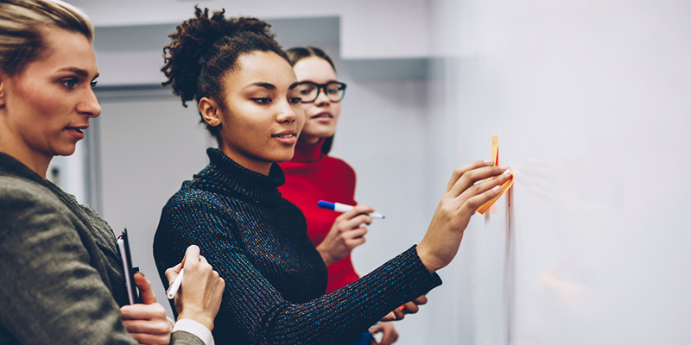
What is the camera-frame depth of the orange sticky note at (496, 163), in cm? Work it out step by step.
Edges: (498, 135), (480, 214)
Actual size across the view ≈ 13.6 cm
Apparent size = √((498 - 480)² + (214 - 135)²) = 81 px
Focal length ≈ 560 px
Distance from the camera = focal length · actual size / apparent size = 560 · 13.6 / 81 = 94.0 cm
